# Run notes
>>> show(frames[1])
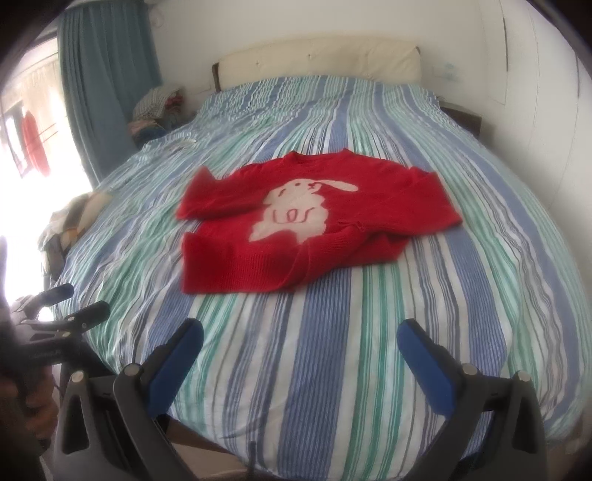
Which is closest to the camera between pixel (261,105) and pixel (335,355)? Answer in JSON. {"estimate": "pixel (335,355)"}
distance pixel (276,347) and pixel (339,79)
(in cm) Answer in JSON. {"estimate_cm": 165.3}
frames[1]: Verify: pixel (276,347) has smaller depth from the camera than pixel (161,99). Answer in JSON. {"estimate": true}
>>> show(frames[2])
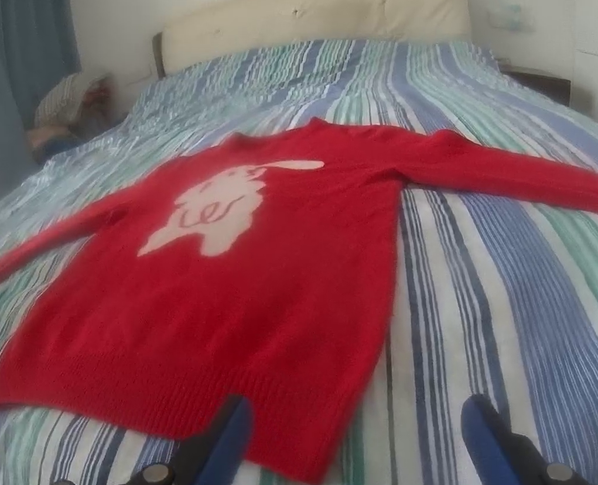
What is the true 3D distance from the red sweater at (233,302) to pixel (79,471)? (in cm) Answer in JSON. {"estimate_cm": 14.7}
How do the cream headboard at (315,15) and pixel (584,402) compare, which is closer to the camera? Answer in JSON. {"estimate": "pixel (584,402)"}
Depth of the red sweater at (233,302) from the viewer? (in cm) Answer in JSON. {"estimate_cm": 23.2}
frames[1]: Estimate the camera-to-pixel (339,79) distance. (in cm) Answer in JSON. {"estimate_cm": 120.7}
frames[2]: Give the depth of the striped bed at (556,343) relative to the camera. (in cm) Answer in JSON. {"estimate_cm": 15.8}
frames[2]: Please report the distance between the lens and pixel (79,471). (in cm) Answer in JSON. {"estimate_cm": 14.3}
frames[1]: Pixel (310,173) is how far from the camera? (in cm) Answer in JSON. {"estimate_cm": 47.4}
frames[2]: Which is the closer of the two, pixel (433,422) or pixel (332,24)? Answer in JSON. {"estimate": "pixel (433,422)"}
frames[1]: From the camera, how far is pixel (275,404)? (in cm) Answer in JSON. {"estimate_cm": 18.8}
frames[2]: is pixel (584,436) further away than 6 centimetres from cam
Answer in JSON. {"estimate": true}
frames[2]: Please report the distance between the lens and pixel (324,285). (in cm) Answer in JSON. {"estimate_cm": 23.2}
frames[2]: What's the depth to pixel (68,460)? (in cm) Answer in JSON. {"estimate_cm": 14.9}
